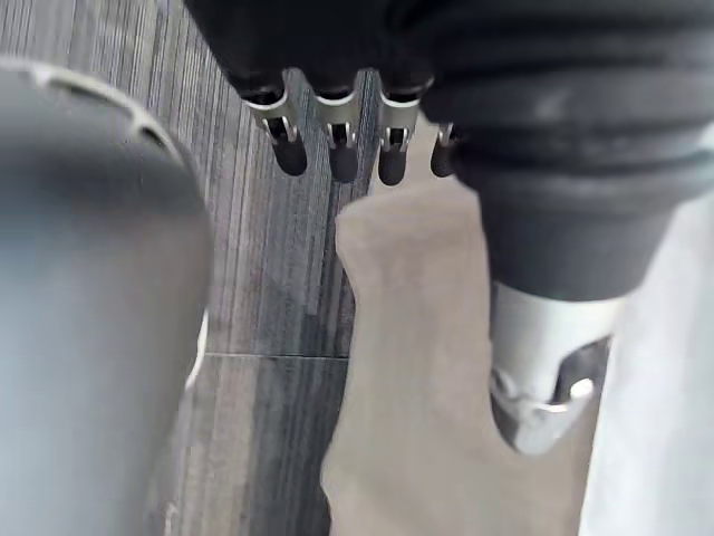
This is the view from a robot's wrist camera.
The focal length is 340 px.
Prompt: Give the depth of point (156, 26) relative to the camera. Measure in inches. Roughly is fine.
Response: 18

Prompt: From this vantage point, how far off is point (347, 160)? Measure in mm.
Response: 164

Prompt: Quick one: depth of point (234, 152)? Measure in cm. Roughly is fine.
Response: 51

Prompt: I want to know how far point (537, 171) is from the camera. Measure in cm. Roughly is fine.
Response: 5

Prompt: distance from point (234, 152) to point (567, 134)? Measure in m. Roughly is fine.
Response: 0.55

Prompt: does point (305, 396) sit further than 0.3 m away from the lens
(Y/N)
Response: Y

